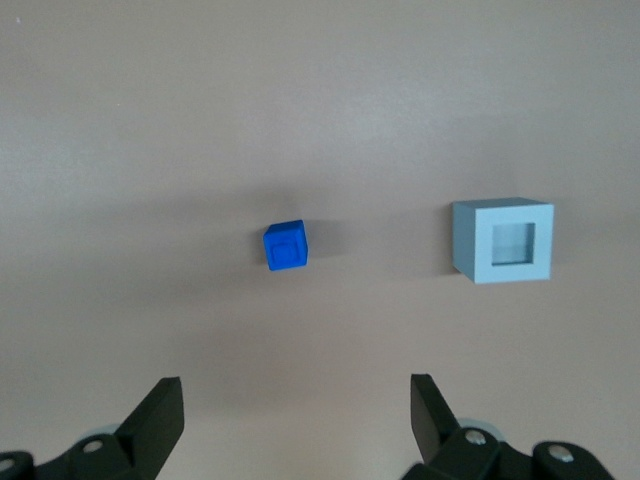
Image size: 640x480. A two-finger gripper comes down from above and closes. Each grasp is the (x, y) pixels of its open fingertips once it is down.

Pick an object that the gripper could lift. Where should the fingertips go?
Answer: [[260, 249], [313, 240]]

